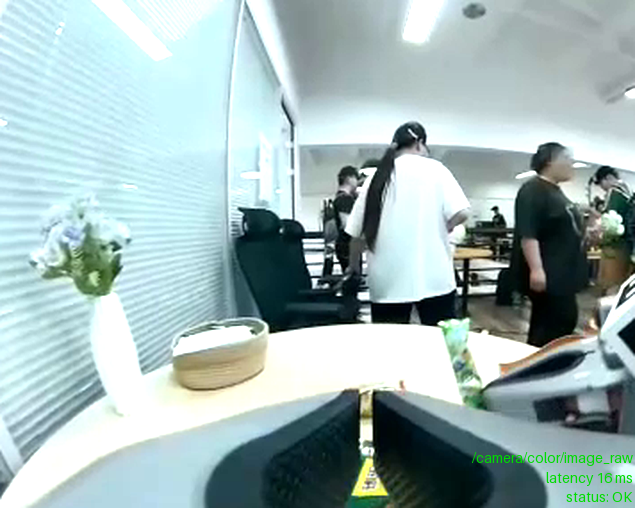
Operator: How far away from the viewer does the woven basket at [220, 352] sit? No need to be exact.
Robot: 0.5 m
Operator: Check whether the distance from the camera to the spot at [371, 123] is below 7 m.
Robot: yes
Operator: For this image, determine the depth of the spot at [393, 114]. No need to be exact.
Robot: 3.1 m
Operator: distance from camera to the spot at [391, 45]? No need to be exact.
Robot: 2.8 m
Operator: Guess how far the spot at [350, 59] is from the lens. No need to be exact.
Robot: 3.0 m
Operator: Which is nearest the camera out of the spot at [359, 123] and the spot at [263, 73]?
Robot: the spot at [263, 73]
